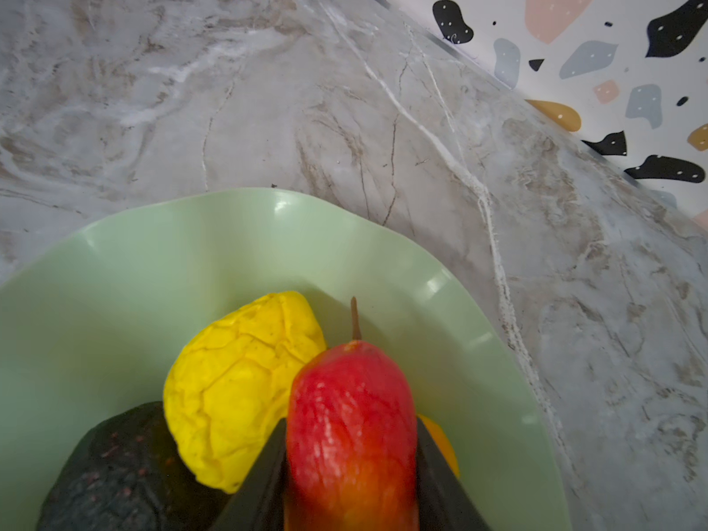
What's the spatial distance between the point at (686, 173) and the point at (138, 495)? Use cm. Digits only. 45.2
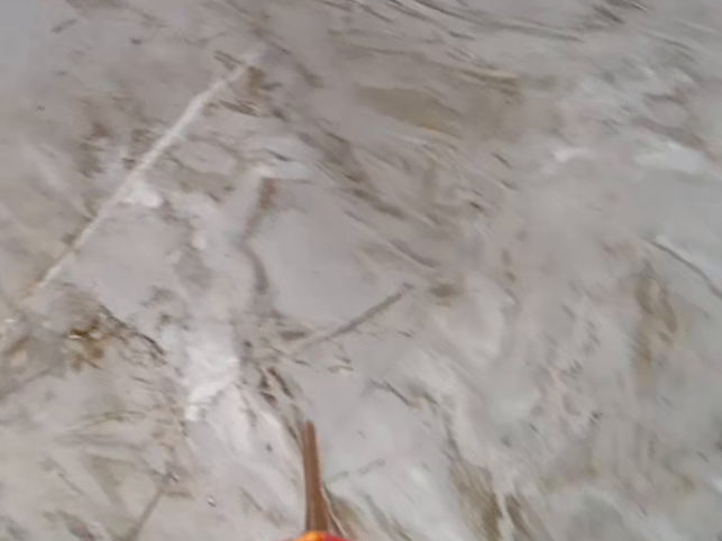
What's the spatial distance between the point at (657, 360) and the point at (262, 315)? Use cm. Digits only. 18.6
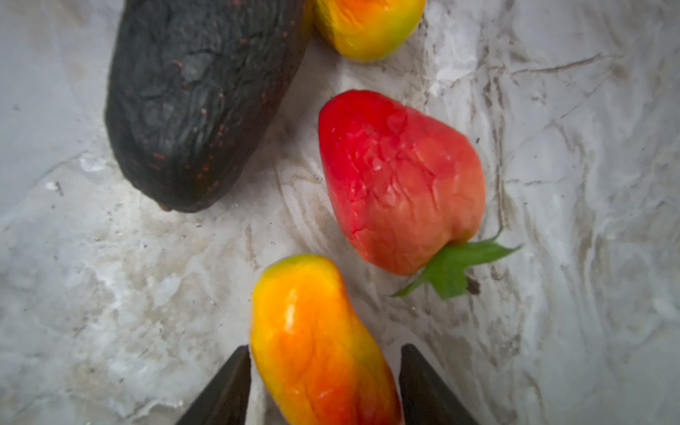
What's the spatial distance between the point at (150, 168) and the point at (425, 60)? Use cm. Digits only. 13.2
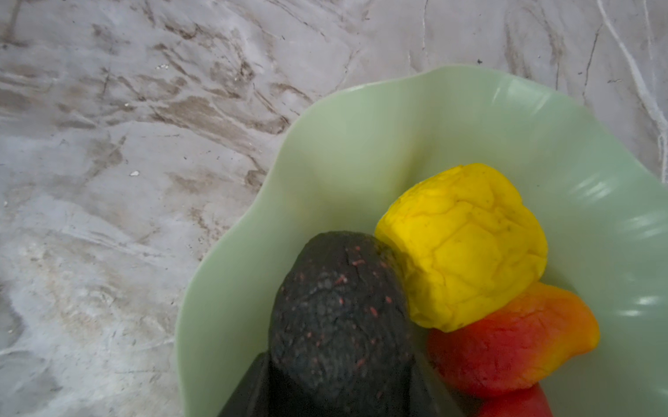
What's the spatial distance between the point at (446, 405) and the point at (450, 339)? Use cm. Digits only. 6.8
